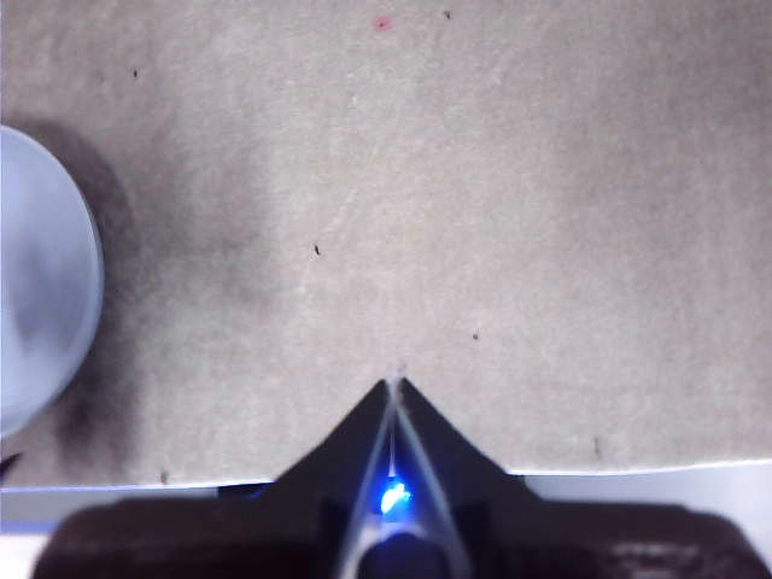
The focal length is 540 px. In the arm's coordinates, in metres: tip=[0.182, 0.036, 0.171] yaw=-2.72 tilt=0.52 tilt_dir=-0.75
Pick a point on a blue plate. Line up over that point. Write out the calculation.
Blue plate: pixel (36, 290)
Going straight down, the gripper lands at: (456, 366)
Error right in the picture ≈ -0.269 m
Error up in the picture ≈ 0.043 m
Picture right, in the arm's axes = (cos(yaw), sin(yaw)) = (cos(-2.72), sin(-2.72)) = (-0.912, -0.409)
Picture up, in the arm's axes = (-sin(yaw), cos(yaw)) = (0.409, -0.912)
Move = error right * picture right + error up * picture up = -0.269 * (-0.912, -0.409) + 0.043 * (0.409, -0.912) = (0.263, 0.071) m
New position = tip + move = (0.182, 0.036) + (0.263, 0.071) = (0.445, 0.107) m
Distance to move = sqrt(0.263^2 + 0.071^2) = 0.272 m
Lined up before moving (within 0.02 m)? 0.272 >= 0.02, so no
